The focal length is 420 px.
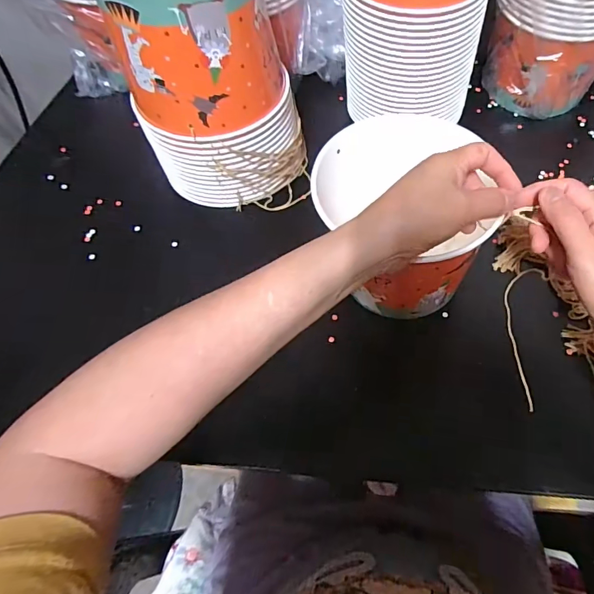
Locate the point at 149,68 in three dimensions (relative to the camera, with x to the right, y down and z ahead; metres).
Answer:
(-0.123, -0.198, 0.357)

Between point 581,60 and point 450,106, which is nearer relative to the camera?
point 581,60

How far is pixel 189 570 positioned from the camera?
1.920 feet

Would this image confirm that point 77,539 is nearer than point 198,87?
Yes

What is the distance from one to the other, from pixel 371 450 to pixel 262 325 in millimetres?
319

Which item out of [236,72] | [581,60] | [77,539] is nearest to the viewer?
[77,539]

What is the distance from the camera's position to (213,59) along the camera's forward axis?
1.138 feet

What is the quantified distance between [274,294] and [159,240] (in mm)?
291

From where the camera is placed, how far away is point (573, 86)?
438 millimetres

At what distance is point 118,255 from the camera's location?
20.07 inches

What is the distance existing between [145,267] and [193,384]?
0.269 metres

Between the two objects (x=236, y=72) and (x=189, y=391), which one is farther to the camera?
(x=236, y=72)

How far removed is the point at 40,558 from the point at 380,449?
0.356 meters

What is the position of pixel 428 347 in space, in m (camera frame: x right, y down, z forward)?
(0.160, 0.056, 0.494)

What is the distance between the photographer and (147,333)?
277mm

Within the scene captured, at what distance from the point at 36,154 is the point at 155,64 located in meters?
0.313

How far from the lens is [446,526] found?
489 millimetres

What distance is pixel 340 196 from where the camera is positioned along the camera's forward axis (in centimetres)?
39.1

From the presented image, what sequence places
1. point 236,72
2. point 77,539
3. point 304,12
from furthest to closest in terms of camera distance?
point 304,12
point 236,72
point 77,539

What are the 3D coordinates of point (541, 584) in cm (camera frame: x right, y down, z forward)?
(27.3, 30.8, 47.6)

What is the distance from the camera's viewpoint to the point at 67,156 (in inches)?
22.95

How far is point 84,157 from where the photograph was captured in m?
0.580

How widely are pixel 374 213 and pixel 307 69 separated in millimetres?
366
